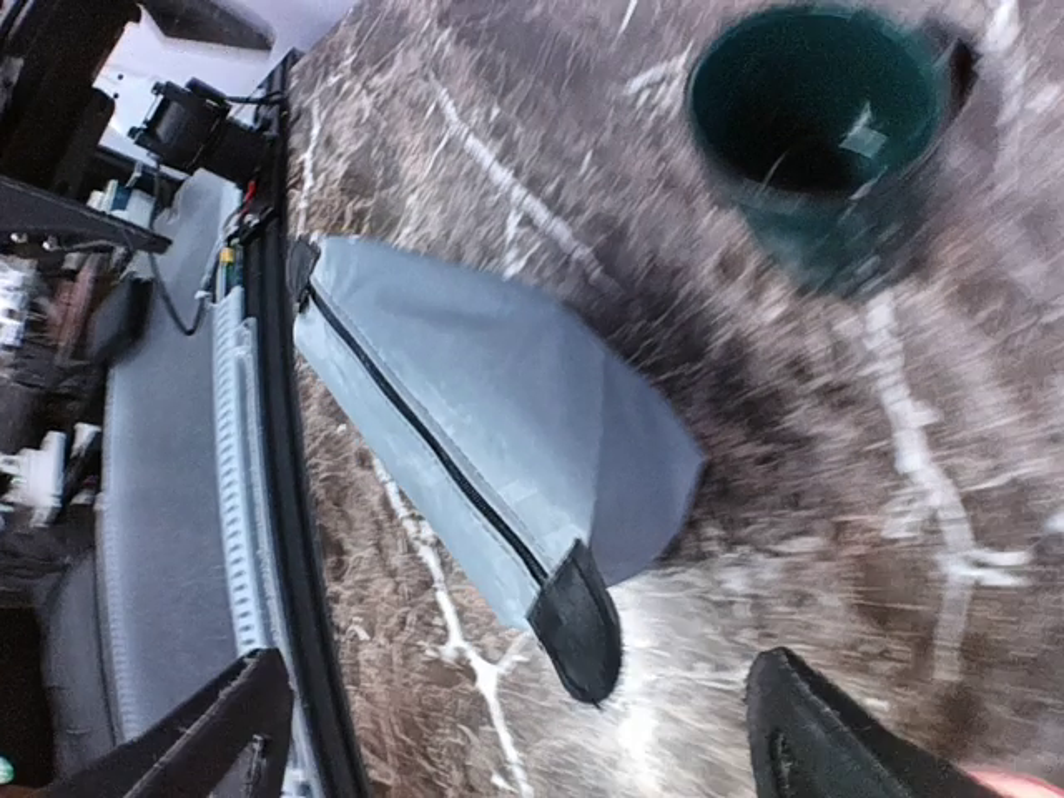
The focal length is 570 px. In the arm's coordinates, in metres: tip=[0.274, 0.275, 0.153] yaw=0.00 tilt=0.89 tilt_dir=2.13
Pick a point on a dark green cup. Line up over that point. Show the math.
Dark green cup: pixel (822, 107)
Where the gripper would land: (602, 657)
Gap right in the picture ≈ 0.080 m
Gap up in the picture ≈ 0.192 m
Picture right, in the arm's axes = (cos(yaw), sin(yaw)) = (cos(0.00), sin(0.00)) = (1.000, 0.000)
Picture up, in the arm's axes = (-sin(yaw), cos(yaw)) = (0.000, 1.000)
Move = gap right × picture right + gap up × picture up = 0.080 × (1.000, 0.000) + 0.192 × (0.000, 1.000) = (0.080, 0.192) m
Target = tip + move = (0.274, 0.275) + (0.080, 0.192) = (0.354, 0.467) m
Distance to move = √(0.080² + 0.192²) = 0.208 m
Already lined up (within 0.02 m)? 0.208 ≥ 0.02, so no
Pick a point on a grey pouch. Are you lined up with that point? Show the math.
Grey pouch: pixel (549, 466)
Where the gripper would land: (602, 657)
Gap right in the picture ≈ -0.020 m
Gap up in the picture ≈ 0.049 m
Picture right, in the arm's axes = (cos(yaw), sin(yaw)) = (cos(0.00), sin(0.00)) = (1.000, 0.000)
Picture up, in the arm's axes = (-sin(yaw), cos(yaw)) = (0.000, 1.000)
Move = gap right × picture right + gap up × picture up = -0.020 × (1.000, 0.000) + 0.049 × (0.000, 1.000) = (-0.020, 0.049) m
Target = tip + move = (0.274, 0.275) + (-0.020, 0.049) = (0.254, 0.324) m
Distance to move = √((-0.020)² + 0.049²) = 0.053 m
Lined up (within 0.02 m)? 0.053 ≥ 0.02, so no
